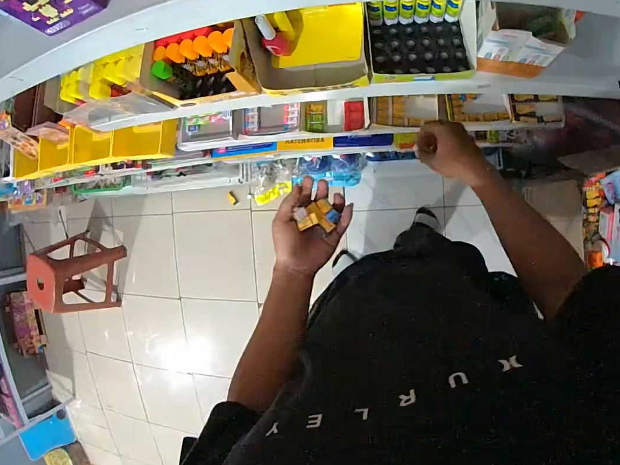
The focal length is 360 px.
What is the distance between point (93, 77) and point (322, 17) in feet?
1.087

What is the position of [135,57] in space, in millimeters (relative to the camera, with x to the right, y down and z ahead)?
(-233, -219, 389)

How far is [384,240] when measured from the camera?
1.448m

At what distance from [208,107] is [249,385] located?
0.383m

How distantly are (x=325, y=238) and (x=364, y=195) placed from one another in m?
0.933

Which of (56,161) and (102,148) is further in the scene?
(56,161)

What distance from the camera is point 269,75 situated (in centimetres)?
43.7

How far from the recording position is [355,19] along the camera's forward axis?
1.321 feet

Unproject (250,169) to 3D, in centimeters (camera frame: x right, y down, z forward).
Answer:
(-22.5, -23.3, 132.4)

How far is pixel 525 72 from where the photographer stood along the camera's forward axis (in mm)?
373

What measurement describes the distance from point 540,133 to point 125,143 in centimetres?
120.7

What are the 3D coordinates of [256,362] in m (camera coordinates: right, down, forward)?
(-0.076, 0.179, 0.471)

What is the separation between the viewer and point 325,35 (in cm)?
41.9

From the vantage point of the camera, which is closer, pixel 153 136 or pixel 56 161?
pixel 153 136

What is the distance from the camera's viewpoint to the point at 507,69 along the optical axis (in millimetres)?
371

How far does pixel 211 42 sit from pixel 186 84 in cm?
8.9

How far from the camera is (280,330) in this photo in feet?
1.583

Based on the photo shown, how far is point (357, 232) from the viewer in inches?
57.53

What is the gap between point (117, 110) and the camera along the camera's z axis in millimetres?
493

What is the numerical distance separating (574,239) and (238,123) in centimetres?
73.4
